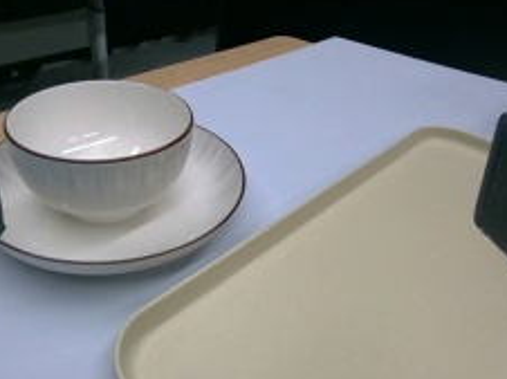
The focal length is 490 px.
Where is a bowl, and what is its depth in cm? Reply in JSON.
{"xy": [99, 133], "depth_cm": 35.7}
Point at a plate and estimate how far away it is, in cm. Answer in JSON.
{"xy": [66, 245], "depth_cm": 29.7}
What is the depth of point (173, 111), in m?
0.342
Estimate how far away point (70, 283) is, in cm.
27.9
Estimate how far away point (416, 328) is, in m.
0.259
